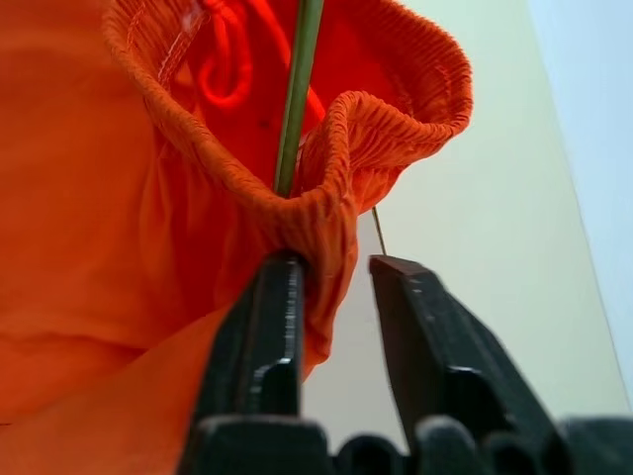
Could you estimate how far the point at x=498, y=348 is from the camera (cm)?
approx. 6.6 centimeters

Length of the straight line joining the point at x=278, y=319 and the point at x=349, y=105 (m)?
approx. 0.050 meters

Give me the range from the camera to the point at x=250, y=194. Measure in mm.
approx. 81 millimeters

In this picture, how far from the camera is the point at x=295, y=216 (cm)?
approx. 7.9 centimeters

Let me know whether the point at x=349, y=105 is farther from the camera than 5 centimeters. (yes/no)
yes

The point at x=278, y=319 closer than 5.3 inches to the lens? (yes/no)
yes

